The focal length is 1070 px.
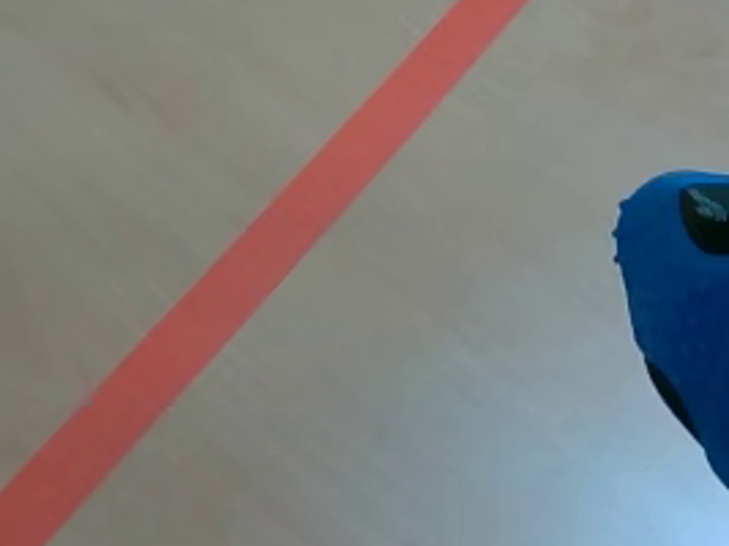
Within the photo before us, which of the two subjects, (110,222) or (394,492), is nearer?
(394,492)

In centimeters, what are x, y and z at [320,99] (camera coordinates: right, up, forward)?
(-1.5, 6.0, 36.3)

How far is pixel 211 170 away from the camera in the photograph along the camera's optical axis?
13.71 inches

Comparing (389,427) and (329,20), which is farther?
(329,20)

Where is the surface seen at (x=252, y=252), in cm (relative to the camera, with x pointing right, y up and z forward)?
(-3.6, 0.7, 33.7)

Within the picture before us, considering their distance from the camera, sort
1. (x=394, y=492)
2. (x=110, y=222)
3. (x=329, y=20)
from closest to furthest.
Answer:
(x=394, y=492), (x=110, y=222), (x=329, y=20)

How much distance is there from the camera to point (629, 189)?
35.6 cm

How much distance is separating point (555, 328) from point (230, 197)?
110 millimetres

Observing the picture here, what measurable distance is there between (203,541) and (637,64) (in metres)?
0.219

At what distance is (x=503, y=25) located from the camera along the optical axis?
38.3 centimetres

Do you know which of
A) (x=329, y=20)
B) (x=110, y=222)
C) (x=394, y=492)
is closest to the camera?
(x=394, y=492)

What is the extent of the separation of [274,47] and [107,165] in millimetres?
73

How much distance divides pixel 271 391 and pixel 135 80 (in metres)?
0.122

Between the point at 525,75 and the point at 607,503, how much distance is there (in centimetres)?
14.8

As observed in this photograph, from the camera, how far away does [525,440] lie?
31.7 cm

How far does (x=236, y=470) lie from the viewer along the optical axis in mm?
307

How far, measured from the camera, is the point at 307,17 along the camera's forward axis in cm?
37.9

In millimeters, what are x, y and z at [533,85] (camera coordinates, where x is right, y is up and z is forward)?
(58, 65, 372)

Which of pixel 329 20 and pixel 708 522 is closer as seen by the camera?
pixel 708 522

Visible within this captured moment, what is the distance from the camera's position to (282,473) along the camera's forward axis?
1.008 feet

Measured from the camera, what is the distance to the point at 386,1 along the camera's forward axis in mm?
384

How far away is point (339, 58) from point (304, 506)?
15.6 cm

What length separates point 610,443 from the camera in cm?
31.9
